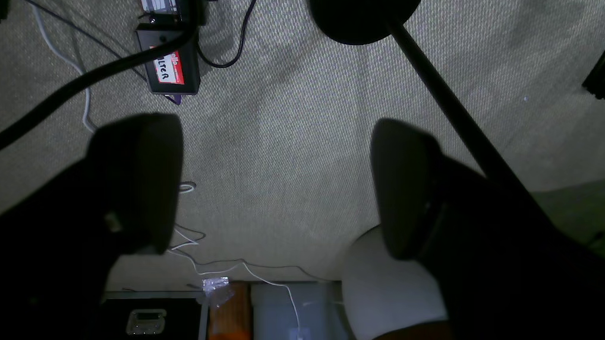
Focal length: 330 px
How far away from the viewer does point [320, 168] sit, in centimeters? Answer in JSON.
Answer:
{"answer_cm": 94.2}
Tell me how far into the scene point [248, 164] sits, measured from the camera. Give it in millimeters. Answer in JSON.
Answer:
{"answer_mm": 898}
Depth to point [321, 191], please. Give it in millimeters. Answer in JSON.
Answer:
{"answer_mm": 1020}
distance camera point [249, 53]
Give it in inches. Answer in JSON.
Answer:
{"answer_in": 26.2}
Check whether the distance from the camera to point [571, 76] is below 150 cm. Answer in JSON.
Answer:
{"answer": true}
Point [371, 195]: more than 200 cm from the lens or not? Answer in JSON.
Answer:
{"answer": false}
